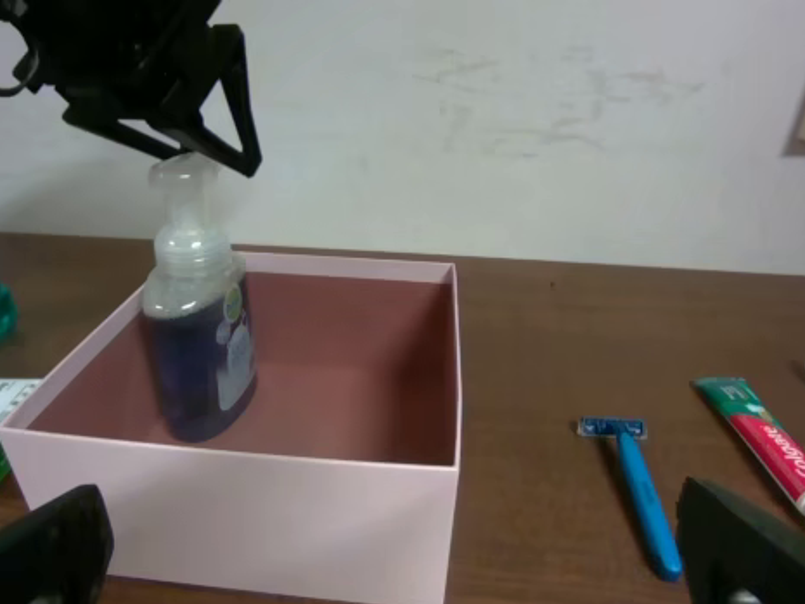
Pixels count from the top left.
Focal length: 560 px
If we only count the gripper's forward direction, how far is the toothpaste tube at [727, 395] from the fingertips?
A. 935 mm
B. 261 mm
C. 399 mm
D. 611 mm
B

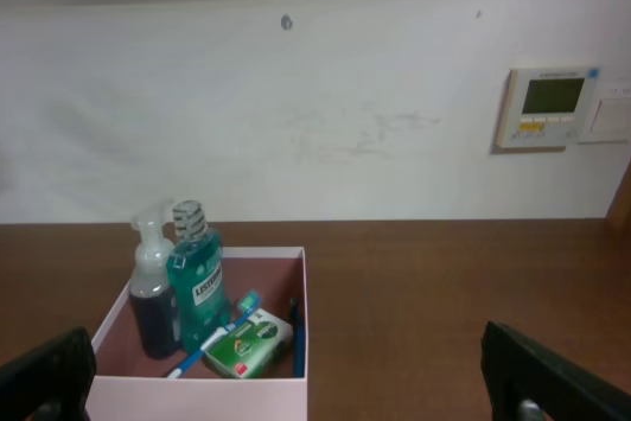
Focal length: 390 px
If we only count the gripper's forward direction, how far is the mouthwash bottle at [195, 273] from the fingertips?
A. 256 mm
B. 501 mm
A

